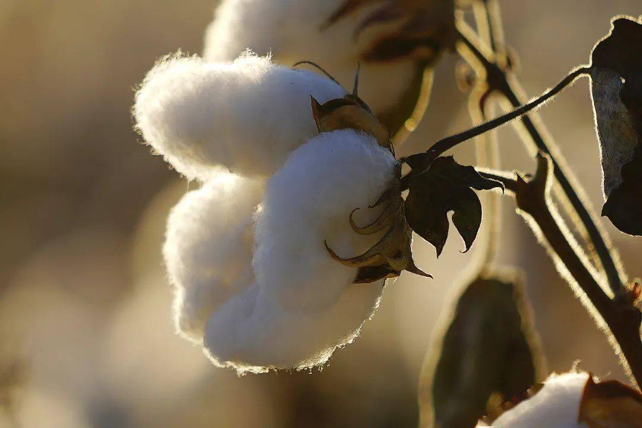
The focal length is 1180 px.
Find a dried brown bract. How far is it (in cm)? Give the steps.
Pixel: (388, 245)
Opposite edges: (373, 281), (400, 166)
Span in pixels = √((400 - 373)² + (281 - 166)²) = 118 px
Physical span ≈ 2.4 cm
Distance = focal length × physical span / span in pixels = 1180 × 2.4 / 118 = 24.0 cm
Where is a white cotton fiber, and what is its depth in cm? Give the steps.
Pixel: (301, 260)
Opposite edges: (258, 370), (359, 134)
Span in pixels = √((359 - 258)² + (370 - 134)²) = 257 px
Physical span ≈ 5.2 cm
Distance = focal length × physical span / span in pixels = 1180 × 5.2 / 257 = 23.9 cm
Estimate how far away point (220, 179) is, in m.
0.270
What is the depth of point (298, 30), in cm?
28.3
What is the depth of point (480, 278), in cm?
36.1
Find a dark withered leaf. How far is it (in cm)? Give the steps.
Pixel: (444, 200)
Opposite edges: (437, 255), (454, 160)
Span in pixels = √((454 - 437)² + (255 - 160)²) = 97 px
Physical span ≈ 1.9 cm
Distance = focal length × physical span / span in pixels = 1180 × 1.9 / 97 = 23.1 cm
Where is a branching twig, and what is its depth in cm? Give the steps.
Pixel: (561, 177)
Opposite edges: (460, 23), (623, 290)
Span in pixels = √((623 - 460)² + (290 - 23)²) = 313 px
Physical span ≈ 7.5 cm
Distance = focal length × physical span / span in pixels = 1180 × 7.5 / 313 = 28.3 cm
